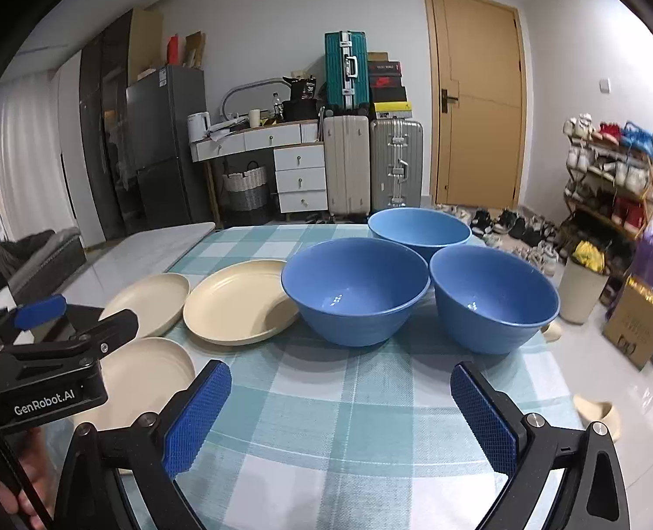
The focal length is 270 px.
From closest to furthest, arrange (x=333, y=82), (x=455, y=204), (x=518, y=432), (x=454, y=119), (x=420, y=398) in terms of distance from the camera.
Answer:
(x=518, y=432)
(x=420, y=398)
(x=333, y=82)
(x=454, y=119)
(x=455, y=204)

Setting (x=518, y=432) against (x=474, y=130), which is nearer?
(x=518, y=432)

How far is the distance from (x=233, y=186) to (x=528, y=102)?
2.662m

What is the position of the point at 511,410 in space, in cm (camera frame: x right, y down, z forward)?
(5.9, 4.5, 6.1)

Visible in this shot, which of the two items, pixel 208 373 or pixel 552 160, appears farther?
pixel 552 160

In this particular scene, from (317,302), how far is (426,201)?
2.133 m

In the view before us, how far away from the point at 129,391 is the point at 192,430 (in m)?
0.286

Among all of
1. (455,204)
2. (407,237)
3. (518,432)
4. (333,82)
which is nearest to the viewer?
(518,432)

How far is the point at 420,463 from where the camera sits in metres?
0.173

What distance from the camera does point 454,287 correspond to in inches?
13.05

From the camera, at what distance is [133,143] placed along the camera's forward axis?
5.339 feet

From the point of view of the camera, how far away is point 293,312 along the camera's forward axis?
1.202ft

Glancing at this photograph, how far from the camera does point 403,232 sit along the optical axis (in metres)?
0.471

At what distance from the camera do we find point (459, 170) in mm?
2047

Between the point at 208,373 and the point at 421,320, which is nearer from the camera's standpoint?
the point at 208,373

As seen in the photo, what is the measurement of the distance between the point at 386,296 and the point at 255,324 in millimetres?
181

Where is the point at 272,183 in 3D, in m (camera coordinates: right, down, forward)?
(-0.419, -0.640, 1.988)

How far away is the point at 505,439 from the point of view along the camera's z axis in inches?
2.09

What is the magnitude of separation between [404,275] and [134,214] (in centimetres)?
262.3

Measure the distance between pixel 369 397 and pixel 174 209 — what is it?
217.3 centimetres

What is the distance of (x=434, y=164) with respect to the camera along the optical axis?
6.753 ft

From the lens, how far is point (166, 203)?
1.872 metres

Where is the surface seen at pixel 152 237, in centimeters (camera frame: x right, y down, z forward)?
(-79.2, -14.2, 102.9)
